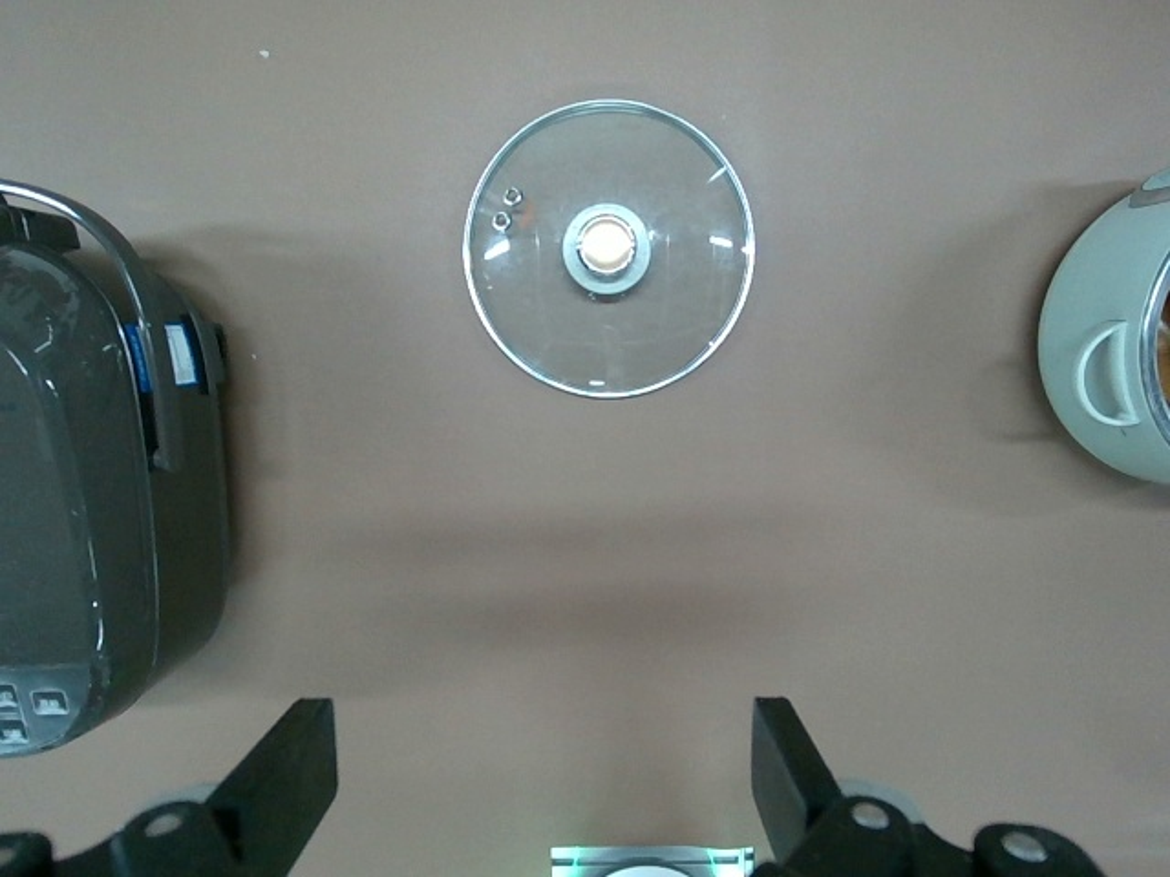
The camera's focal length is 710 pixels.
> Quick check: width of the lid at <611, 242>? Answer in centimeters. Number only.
23.9
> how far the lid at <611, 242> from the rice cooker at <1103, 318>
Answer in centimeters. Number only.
35.7
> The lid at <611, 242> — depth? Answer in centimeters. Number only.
55.5
